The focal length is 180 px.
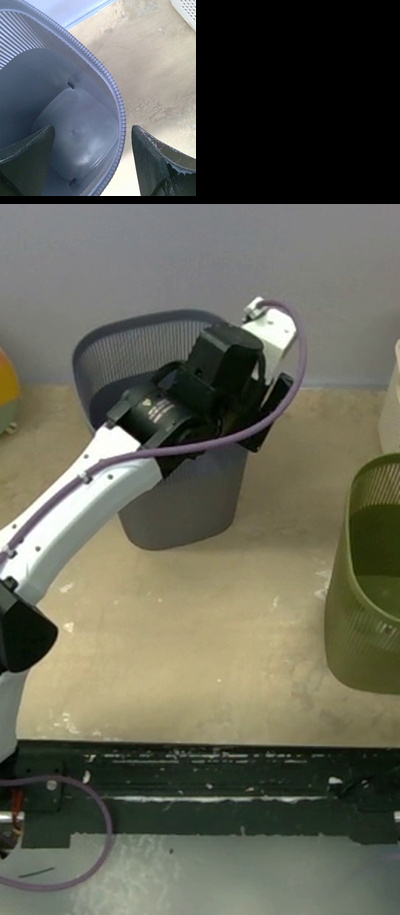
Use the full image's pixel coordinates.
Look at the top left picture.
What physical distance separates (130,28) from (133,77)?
13.9 cm

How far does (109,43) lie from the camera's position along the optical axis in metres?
0.479

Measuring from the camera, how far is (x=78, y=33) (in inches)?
19.80

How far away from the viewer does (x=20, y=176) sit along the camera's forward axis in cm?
8.3

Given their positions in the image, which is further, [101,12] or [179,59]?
[101,12]

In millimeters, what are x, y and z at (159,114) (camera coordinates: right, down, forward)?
(147, 40, 417)

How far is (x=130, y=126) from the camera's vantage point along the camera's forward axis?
0.425m

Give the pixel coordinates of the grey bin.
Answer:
[8,81]

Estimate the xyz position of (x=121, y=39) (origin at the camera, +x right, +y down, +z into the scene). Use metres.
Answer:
(0.063, -0.157, 0.475)

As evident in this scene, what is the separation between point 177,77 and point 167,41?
0.099m

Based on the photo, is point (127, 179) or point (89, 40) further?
point (89, 40)

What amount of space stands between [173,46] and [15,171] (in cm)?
46.1

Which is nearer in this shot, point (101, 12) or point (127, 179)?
point (127, 179)

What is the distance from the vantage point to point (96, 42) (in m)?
0.487

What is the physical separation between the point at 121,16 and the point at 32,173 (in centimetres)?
48.6

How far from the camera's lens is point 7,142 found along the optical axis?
0.910 ft

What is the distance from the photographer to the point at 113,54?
1.543ft

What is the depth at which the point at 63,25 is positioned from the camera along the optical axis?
510 mm
